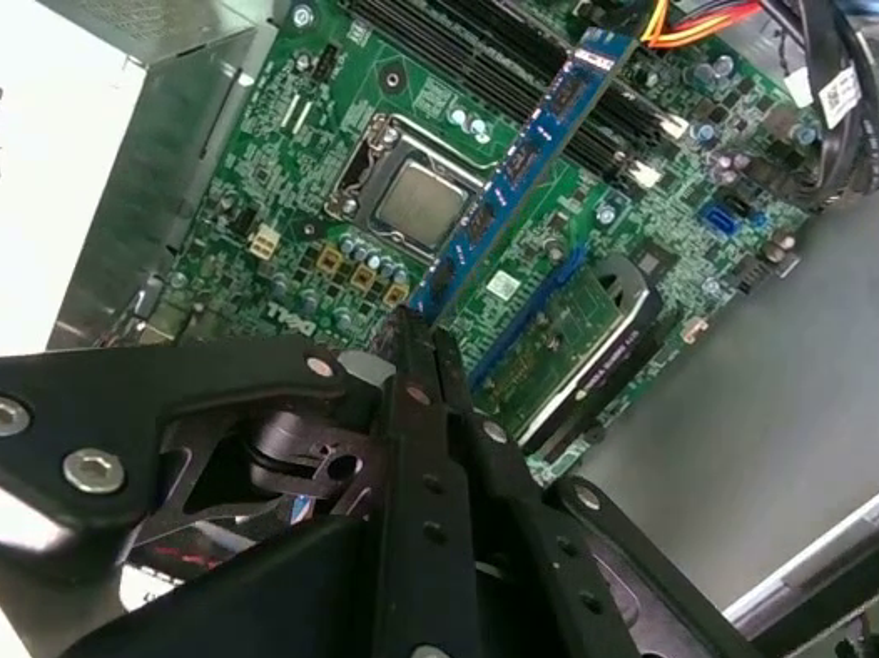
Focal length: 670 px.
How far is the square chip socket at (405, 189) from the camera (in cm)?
28.7
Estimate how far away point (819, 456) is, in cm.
23.8
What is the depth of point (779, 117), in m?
0.276
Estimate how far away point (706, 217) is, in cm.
29.9
